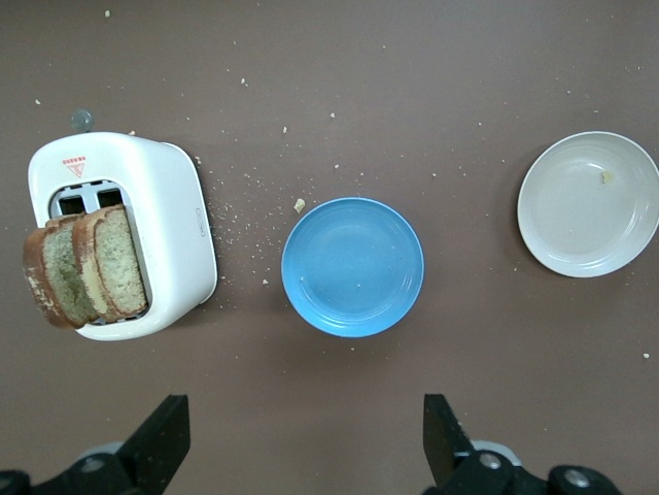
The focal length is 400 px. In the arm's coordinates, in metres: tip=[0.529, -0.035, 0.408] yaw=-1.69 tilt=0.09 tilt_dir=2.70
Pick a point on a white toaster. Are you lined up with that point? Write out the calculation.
White toaster: pixel (170, 206)
Spot straight below the gripper: (333, 245)
Gap right in the image: about -0.179 m
Gap up in the image: about 0.067 m
Image right, in the arm's axes = (cos(yaw), sin(yaw)) = (cos(-1.69), sin(-1.69)) = (-0.119, -0.993)
Image up, in the arm's axes = (-sin(yaw), cos(yaw)) = (0.993, -0.119)
Move = gap right * image right + gap up * image up = -0.179 * (-0.119, -0.993) + 0.067 * (0.993, -0.119) = (0.088, 0.170) m
Goal = tip + move = (0.529, -0.035) + (0.088, 0.170) = (0.617, 0.135) m
Distance to move = sqrt(0.088^2 + 0.170^2) = 0.191 m
Lined up (within 0.02 m)? 0.191 >= 0.02, so no
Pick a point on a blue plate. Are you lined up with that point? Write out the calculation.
Blue plate: pixel (352, 268)
Spot straight below the gripper: (333, 245)
Gap right in the image: about 0.026 m
Gap up in the image: about -0.034 m
Image right, in the arm's axes = (cos(yaw), sin(yaw)) = (cos(-1.69), sin(-1.69)) = (-0.119, -0.993)
Image up, in the arm's axes = (-sin(yaw), cos(yaw)) = (0.993, -0.119)
Move = gap right * image right + gap up * image up = 0.026 * (-0.119, -0.993) + (-0.034) * (0.993, -0.119) = (-0.037, -0.022) m
Goal = tip + move = (0.529, -0.035) + (-0.037, -0.022) = (0.492, -0.057) m
Distance to move = sqrt((-0.037)^2 + (-0.022)^2) = 0.043 m
Lined up (within 0.02 m)? 0.043 >= 0.02, so no
